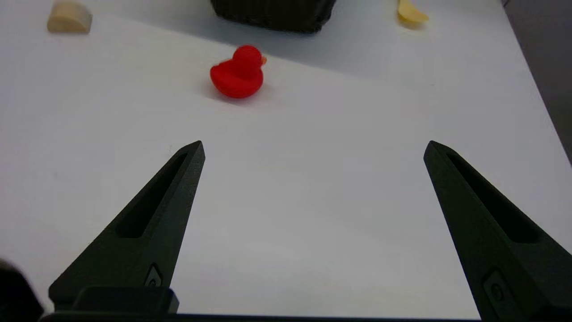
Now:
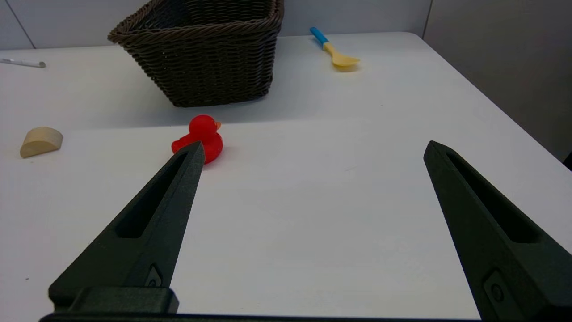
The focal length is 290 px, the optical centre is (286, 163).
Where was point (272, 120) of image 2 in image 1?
[318, 66]
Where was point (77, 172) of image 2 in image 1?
[107, 67]
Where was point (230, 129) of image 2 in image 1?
[274, 63]
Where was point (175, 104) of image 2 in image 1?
[217, 13]
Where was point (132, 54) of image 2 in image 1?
out of view
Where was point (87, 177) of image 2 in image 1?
[118, 77]
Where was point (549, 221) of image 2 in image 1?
hidden
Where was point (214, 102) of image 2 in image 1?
[261, 24]
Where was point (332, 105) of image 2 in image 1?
[385, 66]
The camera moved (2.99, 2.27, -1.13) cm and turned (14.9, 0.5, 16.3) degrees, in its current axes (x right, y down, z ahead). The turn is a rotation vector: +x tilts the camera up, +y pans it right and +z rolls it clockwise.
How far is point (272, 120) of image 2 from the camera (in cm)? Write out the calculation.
In image 1: (318, 66)
Lens distortion: small
Without the rotation = (318, 66) rotated by (-14.9, -0.5, -16.3) degrees = (297, 140)
Shift in x = 297 − 272 = 25 px
Pixels from centre = 297 − 286 = 11 px
Depth = (focal length × move right − pixels from centre × move ahead) ÷ shift = (290 × 2.99 − 11 × (-1.13)) ÷ 25 = (867.1 − (-12.43)) ÷ 25 = 879.53 ÷ 25 = 35.2 cm
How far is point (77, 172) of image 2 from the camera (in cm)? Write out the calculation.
In image 1: (107, 67)
Lens distortion: small
Without the rotation = (107, 67) rotated by (-14.9, -0.5, -16.3) degrees = (100, 197)
Shift in y = 197 − 172 = 25 px
Pixels from centre = 197 − 163 = 34 px
Depth = (focal length × move down − pixels from centre × move ahead) ÷ shift = (290 × 2.27 − 34 × (-1.13)) ÷ 25 = (658.3 − (-38.42)) ÷ 25 = 696.72 ÷ 25 = 27.9 cm
